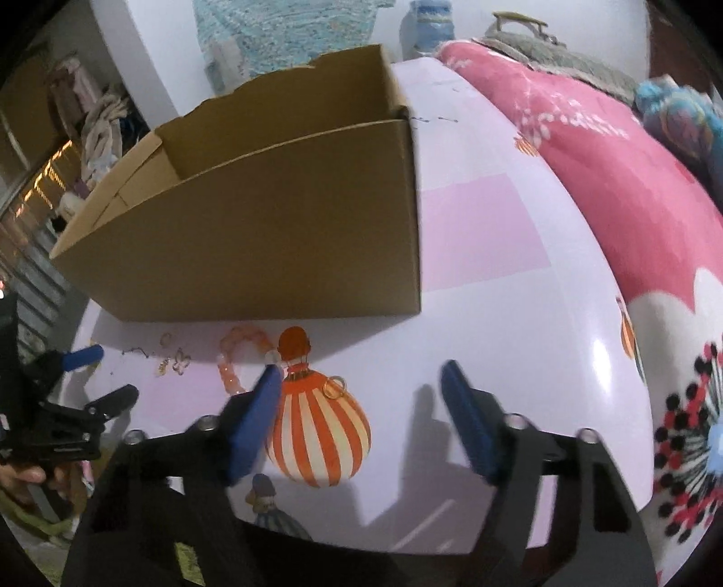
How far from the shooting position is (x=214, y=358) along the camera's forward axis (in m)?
0.171

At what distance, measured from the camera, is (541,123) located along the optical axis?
21.2cm

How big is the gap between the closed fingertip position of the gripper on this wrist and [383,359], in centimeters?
2.3

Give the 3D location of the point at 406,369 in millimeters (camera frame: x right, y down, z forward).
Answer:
(26, 37, 141)

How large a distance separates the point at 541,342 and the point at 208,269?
174mm

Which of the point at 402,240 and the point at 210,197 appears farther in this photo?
the point at 402,240

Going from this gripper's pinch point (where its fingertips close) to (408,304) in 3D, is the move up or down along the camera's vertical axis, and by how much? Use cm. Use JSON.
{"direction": "up", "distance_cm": 3.3}

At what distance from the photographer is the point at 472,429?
0.076 metres

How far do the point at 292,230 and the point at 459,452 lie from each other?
0.403ft

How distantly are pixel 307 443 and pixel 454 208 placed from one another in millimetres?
181

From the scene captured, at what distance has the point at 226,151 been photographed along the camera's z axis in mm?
277

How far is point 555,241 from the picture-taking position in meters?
0.144

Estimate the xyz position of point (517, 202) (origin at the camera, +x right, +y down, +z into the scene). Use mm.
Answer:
(114, -69, 168)

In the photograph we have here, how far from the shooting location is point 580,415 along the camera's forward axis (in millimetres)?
93

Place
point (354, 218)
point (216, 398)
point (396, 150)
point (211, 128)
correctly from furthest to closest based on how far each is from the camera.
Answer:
point (211, 128), point (216, 398), point (354, 218), point (396, 150)

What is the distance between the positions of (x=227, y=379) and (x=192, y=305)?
0.181ft

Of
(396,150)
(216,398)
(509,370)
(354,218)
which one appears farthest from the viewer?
(216,398)

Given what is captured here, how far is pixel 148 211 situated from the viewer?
8.6 cm

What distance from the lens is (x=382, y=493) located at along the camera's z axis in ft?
0.360

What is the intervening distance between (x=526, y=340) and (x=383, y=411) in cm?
8.3

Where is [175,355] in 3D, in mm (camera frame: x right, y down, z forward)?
(-143, 45, 180)

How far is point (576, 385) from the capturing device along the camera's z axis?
0.101 metres

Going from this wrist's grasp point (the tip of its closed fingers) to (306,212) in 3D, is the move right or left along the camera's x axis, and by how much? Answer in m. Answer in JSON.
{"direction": "left", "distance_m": 0.019}

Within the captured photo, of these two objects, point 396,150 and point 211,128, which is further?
point 211,128

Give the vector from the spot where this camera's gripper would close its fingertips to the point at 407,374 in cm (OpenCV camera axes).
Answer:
(2.5, 0.3, 1.1)

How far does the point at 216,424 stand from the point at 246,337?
10.8 cm

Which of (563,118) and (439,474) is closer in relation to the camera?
(439,474)
